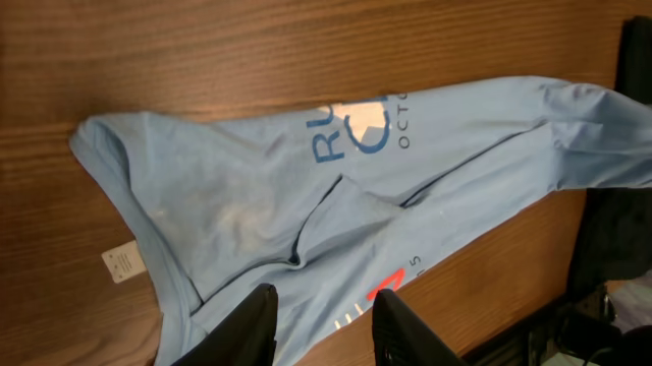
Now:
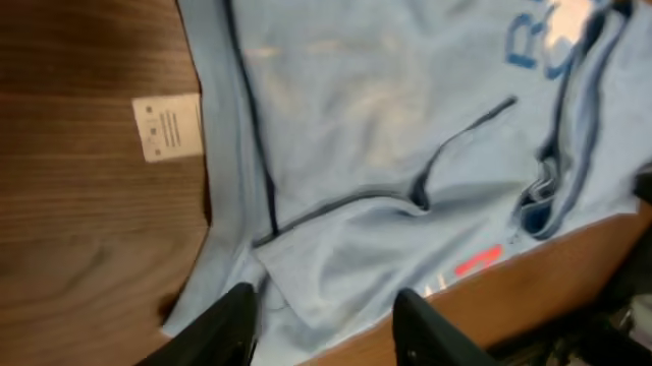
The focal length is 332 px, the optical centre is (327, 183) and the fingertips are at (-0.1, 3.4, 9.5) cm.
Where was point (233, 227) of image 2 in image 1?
[176, 307]
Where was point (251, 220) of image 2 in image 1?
[184, 300]
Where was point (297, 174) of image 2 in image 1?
[200, 267]
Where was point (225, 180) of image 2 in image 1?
[162, 281]
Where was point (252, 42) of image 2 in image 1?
[151, 210]
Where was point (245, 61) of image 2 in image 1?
[151, 220]
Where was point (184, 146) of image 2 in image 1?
[135, 269]
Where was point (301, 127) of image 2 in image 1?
[193, 242]
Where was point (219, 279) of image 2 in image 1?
[178, 342]
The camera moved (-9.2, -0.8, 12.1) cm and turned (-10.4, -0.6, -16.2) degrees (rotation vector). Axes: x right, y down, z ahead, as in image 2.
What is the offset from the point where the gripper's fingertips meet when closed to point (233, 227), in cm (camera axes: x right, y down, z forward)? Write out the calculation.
In image 1: (176, 307)
Lens distortion: small
Corrected for the turn = (176, 307) rotated by (10.4, 0.6, 16.2) degrees = (167, 199)
Shift in x = 167 - 233 = -66 px
Pixels from centre = 167 - 327 = -160 px
Depth = (focal length * move right - pixels from centre * move ahead) / shift = (332 * (-9.2) - (-160) * 12.1) / (-66) = (-3054.4 - (-1936)) / (-66) = -1118.4 / (-66) = 16.9 cm
Right of the camera = (x - centre x) * depth / focal length = (233 - 327) * 16.9 / 332 = -4.8 cm
Down from the camera = (y - centre y) * depth / focal length = (227 - 183) * 16.9 / 332 = 2.2 cm
From the fingertips = (right, down, depth) - fingertips = (-4.8, 2.2, 16.9) - (-0.1, 3.4, 9.5) = (-4.7, -1.2, 7.4) cm
If I closed now, would that point be between the fingertips? no
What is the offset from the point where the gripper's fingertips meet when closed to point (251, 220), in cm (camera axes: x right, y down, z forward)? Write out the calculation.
In image 1: (184, 300)
Lens distortion: small
Corrected for the turn = (184, 300) rotated by (10.4, 0.6, 16.2) degrees = (175, 195)
Shift in x = 175 - 251 = -76 px
Pixels from centre = 175 - 327 = -152 px
Depth = (focal length * move right - pixels from centre * move ahead) / shift = (332 * (-9.2) - (-152) * 12.1) / (-76) = (-3054.4 - (-1839.2)) / (-76) = -1215.2 / (-76) = 16.0 cm
Right of the camera = (x - centre x) * depth / focal length = (251 - 327) * 16.0 / 332 = -3.7 cm
Down from the camera = (y - centre y) * depth / focal length = (220 - 183) * 16.0 / 332 = 1.8 cm
From the fingertips = (right, down, depth) - fingertips = (-3.7, 1.8, 16.0) - (-0.1, 3.4, 9.5) = (-3.6, -1.6, 6.5) cm
If I closed now, would that point be between the fingertips? no
